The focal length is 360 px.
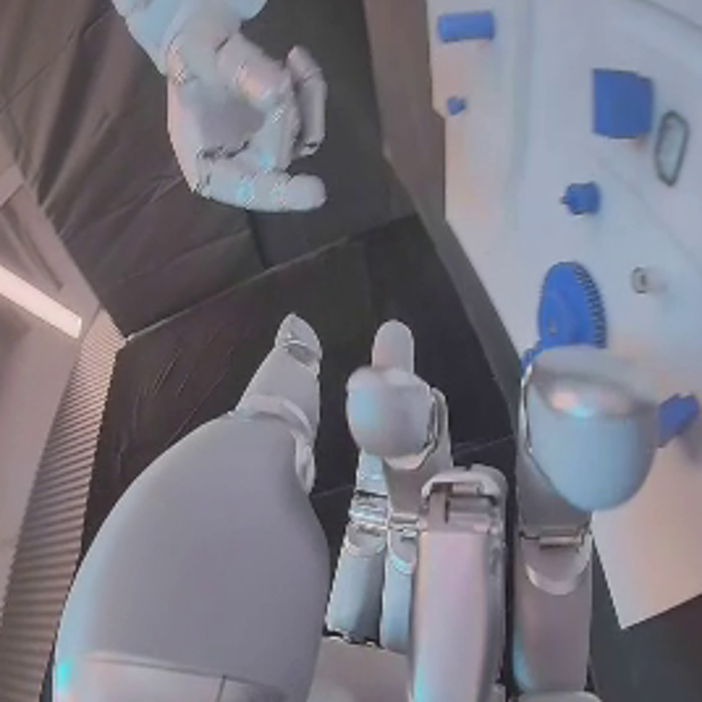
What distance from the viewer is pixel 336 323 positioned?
41.53 inches

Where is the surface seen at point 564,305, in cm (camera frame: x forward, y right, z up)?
(19.9, 12.9, 2.7)

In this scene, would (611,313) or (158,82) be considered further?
(158,82)

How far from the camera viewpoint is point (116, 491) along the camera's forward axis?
3.071ft

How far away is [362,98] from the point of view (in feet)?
3.455

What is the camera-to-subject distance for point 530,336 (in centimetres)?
28.3

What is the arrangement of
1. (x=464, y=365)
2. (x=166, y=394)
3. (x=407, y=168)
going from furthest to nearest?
(x=166, y=394)
(x=464, y=365)
(x=407, y=168)

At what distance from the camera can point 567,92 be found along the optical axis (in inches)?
6.54

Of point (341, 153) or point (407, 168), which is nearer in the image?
point (407, 168)

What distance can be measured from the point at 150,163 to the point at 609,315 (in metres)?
1.287

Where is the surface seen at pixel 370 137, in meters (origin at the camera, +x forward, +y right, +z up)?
(1.147, 0.072, 0.576)

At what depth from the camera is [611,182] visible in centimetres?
15.3

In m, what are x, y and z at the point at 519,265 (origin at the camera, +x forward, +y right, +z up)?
(0.285, 0.141, 0.061)

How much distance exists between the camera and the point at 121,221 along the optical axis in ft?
3.647

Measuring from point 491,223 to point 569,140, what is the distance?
0.151 metres

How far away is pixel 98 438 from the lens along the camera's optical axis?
3.582 feet

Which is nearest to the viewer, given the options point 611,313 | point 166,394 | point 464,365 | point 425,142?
point 611,313

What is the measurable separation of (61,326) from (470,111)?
1962mm

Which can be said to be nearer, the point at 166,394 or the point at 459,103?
the point at 459,103

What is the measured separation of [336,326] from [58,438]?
49.86 inches

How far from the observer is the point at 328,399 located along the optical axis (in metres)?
0.886

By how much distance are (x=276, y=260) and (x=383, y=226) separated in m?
0.414

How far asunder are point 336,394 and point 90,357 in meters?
1.329
